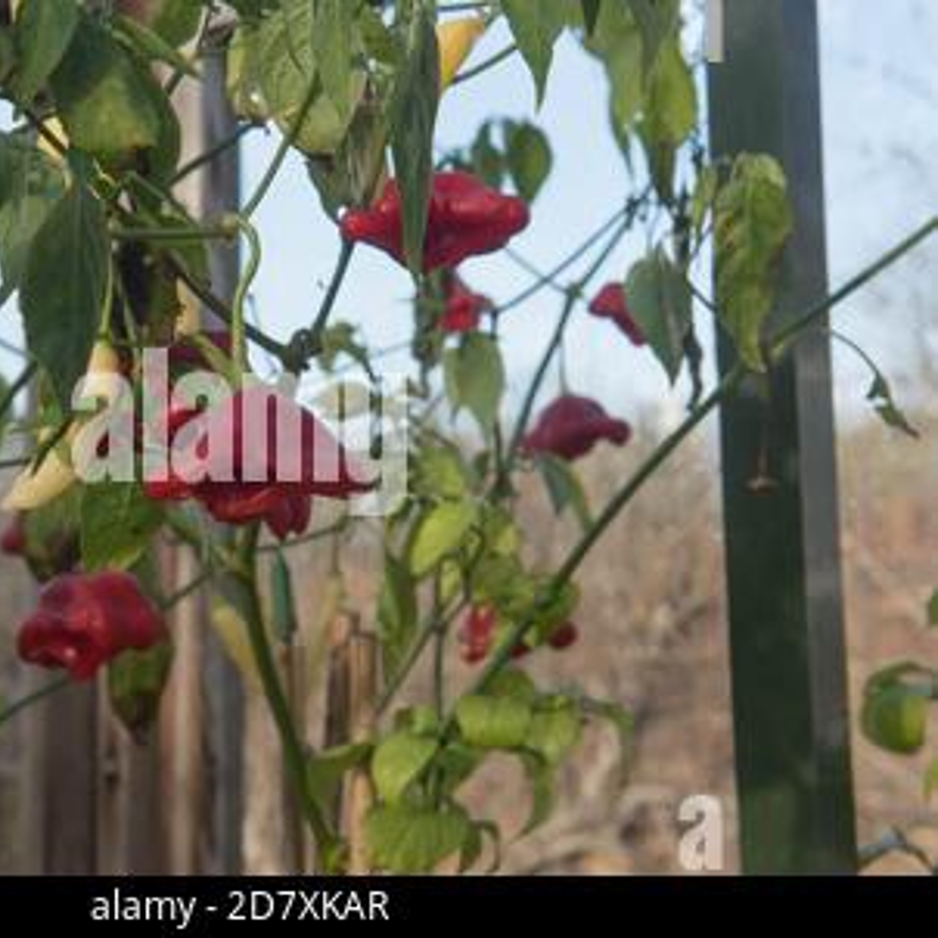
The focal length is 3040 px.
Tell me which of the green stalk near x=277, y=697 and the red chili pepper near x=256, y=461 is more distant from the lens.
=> the green stalk
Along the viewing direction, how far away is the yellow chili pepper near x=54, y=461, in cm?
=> 91.4 centimeters
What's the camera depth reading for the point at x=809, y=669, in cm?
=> 108.2 centimeters
